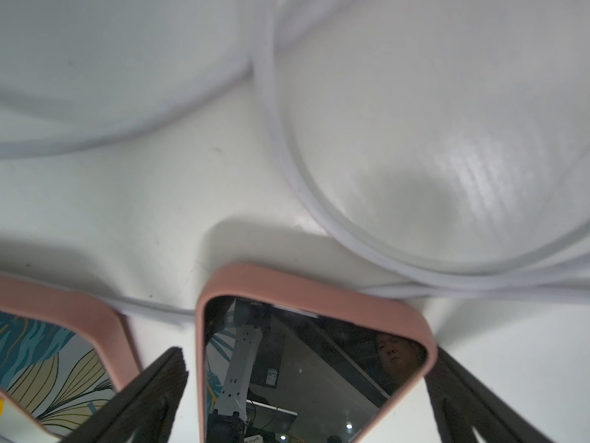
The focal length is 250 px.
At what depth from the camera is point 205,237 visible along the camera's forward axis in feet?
0.27

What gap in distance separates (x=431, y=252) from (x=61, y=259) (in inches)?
5.07

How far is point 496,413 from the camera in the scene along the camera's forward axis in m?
0.06

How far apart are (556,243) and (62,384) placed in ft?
0.66

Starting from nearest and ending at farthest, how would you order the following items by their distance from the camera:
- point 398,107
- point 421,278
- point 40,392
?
1. point 398,107
2. point 421,278
3. point 40,392

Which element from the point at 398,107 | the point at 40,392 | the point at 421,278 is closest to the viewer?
the point at 398,107

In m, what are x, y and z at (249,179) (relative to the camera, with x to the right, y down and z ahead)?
(-0.012, -0.011, 0.068)

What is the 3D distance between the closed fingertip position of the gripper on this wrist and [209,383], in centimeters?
3.9

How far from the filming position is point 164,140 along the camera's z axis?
0.07 meters

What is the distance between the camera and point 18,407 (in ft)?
0.47

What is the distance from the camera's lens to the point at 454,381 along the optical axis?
7.7 cm

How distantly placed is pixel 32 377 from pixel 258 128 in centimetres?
15.7

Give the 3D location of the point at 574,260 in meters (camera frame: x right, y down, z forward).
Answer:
(0.078, 0.010, 0.066)

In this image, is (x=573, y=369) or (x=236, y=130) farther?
(x=573, y=369)

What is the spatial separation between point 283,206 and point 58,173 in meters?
0.07

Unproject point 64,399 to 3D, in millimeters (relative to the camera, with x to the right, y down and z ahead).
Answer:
(-117, 85, 132)

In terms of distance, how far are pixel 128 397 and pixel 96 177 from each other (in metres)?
0.06

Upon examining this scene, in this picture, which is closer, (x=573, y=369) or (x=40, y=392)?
(x=573, y=369)

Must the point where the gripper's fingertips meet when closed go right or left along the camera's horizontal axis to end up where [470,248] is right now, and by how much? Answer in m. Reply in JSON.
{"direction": "right", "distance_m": 0.046}

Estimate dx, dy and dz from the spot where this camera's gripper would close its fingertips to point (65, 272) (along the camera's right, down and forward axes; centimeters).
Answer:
(-9.3, -3.1, 0.4)

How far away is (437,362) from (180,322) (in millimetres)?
99

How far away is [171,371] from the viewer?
0.294 ft

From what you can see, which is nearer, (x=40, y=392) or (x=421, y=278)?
(x=421, y=278)

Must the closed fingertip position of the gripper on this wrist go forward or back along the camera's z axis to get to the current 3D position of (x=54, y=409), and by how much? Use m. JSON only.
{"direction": "forward", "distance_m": 0.045}

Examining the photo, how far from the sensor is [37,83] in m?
0.06

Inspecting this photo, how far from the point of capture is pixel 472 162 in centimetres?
5.7

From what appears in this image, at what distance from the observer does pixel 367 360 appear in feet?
0.27
